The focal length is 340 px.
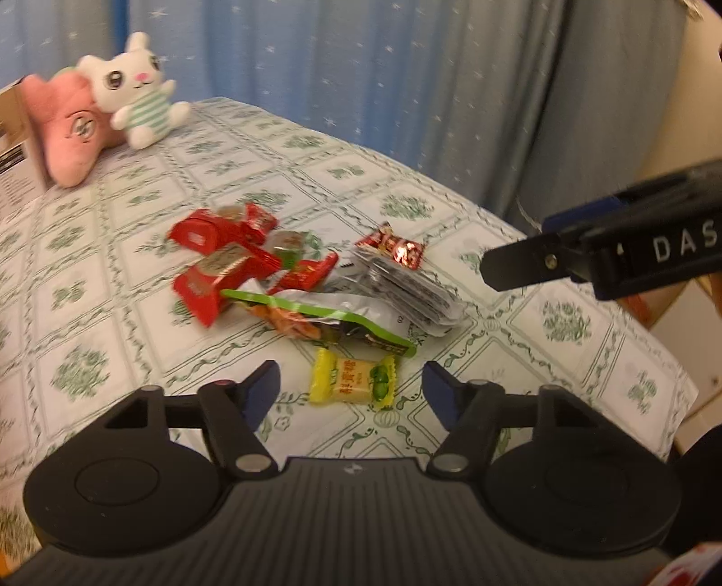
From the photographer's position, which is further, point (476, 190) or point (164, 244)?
point (476, 190)

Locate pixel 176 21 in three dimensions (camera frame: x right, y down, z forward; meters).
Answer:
(-0.341, -0.510, 0.432)

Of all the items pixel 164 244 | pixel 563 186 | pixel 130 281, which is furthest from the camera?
pixel 563 186

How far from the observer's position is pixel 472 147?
99.3 centimetres

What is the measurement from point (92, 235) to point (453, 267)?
34.0cm

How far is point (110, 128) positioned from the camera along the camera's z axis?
0.379m

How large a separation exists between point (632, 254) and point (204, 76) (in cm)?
75.9

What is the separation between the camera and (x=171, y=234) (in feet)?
0.800

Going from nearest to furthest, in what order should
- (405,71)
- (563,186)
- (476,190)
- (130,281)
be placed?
(130,281) < (405,71) < (563,186) < (476,190)

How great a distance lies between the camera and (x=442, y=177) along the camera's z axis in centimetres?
109.4

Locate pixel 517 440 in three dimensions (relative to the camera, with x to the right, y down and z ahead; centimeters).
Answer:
(9.2, 8.6, 15.7)

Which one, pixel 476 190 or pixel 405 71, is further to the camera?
pixel 476 190

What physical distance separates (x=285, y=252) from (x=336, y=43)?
69.0 cm

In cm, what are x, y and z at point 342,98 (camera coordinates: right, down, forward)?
(-2.4, -47.2, 76.3)

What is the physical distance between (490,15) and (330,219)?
3.048 feet

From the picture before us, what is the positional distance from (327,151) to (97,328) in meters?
0.314

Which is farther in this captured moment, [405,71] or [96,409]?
[405,71]

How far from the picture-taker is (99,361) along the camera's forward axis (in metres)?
0.175

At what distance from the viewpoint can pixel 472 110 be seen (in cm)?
90.8

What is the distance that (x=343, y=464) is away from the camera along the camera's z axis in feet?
0.199

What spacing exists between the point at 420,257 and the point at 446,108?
907 mm

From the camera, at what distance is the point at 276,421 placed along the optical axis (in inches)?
6.53

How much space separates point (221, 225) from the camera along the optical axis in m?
0.246
